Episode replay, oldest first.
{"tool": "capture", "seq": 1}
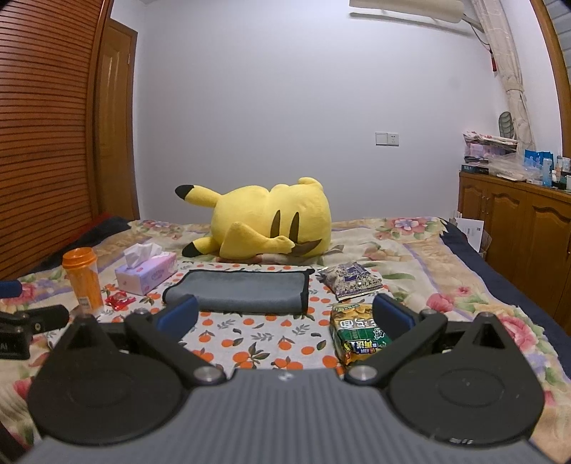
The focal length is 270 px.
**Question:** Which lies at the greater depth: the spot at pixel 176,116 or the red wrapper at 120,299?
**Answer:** spot at pixel 176,116

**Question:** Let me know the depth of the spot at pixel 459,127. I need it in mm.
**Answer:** 1557

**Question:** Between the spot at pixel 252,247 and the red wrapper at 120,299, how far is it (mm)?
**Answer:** 388

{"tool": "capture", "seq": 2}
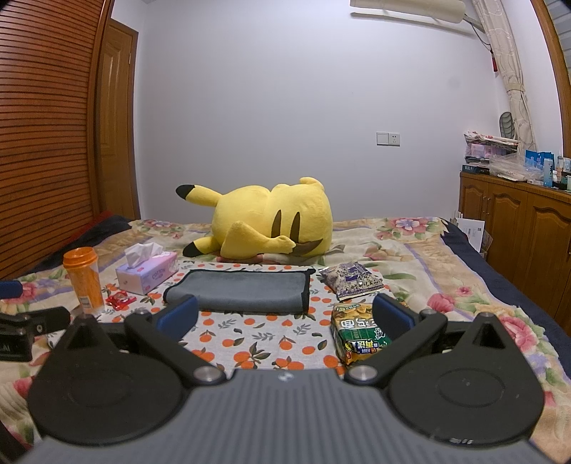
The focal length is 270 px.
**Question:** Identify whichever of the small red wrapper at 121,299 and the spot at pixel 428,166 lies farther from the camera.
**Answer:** spot at pixel 428,166

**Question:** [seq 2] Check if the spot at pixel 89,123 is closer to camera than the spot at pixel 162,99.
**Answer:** Yes

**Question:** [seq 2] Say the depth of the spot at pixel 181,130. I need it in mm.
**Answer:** 1817

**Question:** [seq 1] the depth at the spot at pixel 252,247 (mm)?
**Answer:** 747

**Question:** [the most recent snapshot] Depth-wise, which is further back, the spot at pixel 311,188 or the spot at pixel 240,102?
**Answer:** spot at pixel 240,102

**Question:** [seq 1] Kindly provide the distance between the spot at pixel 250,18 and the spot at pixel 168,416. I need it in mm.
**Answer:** 2257

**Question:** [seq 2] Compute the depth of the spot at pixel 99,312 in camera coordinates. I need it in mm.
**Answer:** 443

